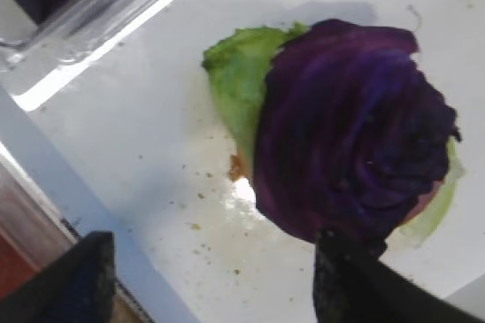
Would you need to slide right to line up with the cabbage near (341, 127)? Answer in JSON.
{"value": true}
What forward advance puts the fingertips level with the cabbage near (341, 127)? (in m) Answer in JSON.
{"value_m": 0.055}
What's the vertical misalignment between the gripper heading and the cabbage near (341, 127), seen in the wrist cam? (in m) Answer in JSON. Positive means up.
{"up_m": 0.022}
